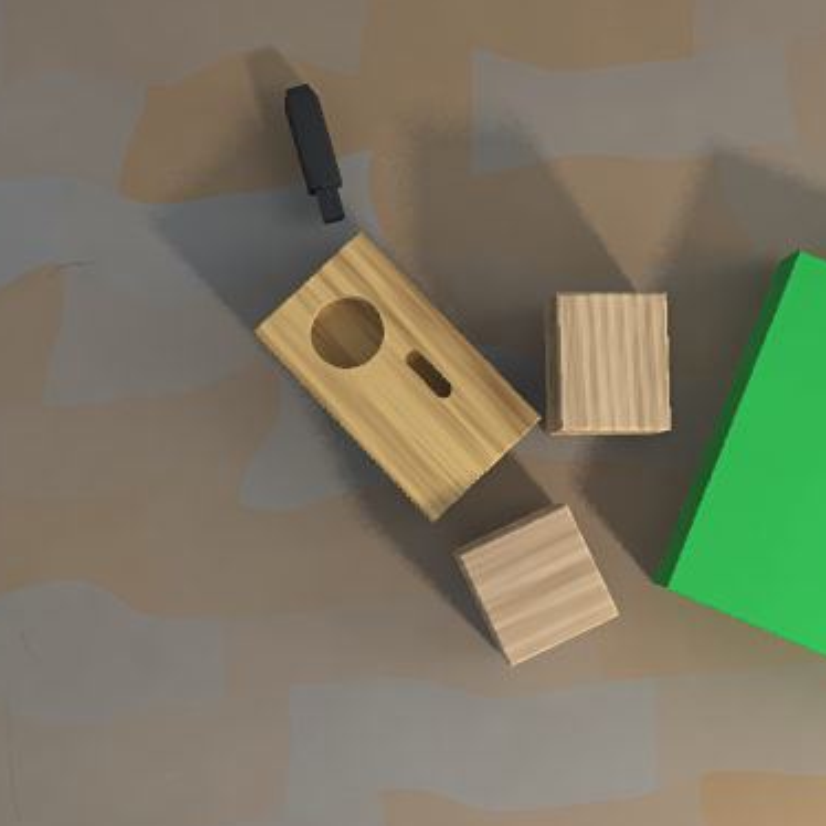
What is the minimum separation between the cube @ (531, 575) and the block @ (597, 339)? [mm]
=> Around 24 mm
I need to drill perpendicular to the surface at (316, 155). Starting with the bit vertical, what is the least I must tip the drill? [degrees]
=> Around 0 deg
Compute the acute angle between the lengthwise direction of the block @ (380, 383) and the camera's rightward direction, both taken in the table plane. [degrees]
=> Around 46 deg
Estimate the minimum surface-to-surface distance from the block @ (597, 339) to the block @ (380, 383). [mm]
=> Around 5 mm
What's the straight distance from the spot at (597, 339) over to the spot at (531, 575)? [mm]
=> Around 81 mm
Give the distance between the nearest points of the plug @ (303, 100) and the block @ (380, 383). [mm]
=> Around 10 mm
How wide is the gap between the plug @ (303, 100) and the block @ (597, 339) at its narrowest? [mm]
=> Around 78 mm
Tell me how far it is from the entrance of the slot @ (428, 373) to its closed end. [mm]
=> Around 9 mm
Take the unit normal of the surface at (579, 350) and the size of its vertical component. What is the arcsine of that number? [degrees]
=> Around 90 deg
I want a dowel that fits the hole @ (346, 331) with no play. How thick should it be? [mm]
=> Around 26 mm
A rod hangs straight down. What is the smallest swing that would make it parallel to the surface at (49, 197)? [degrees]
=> Around 90 deg
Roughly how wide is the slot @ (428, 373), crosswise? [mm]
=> Around 6 mm
